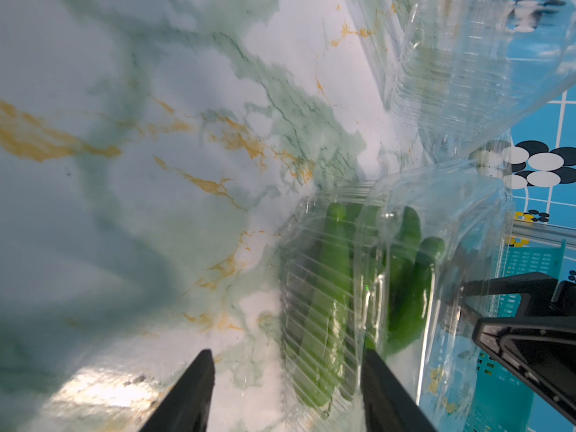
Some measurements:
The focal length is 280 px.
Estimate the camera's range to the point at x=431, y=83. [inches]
9.6 inches
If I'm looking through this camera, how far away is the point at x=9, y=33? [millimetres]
67 millimetres
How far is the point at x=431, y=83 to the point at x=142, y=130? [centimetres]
24.6 centimetres
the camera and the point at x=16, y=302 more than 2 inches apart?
yes
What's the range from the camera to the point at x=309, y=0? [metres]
0.132 metres
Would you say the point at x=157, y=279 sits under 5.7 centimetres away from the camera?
no
